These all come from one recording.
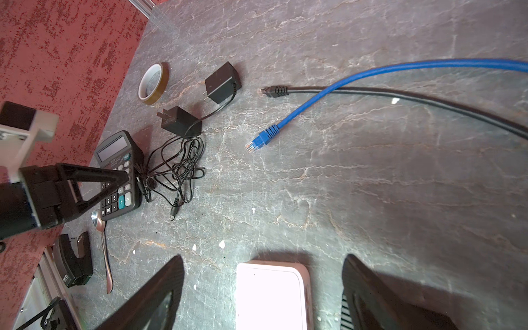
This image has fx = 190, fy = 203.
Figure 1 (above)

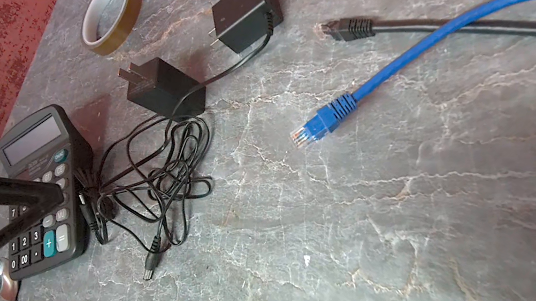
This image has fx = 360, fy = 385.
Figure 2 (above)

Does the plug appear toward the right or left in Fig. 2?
left

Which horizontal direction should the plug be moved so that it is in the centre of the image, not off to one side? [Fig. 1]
right

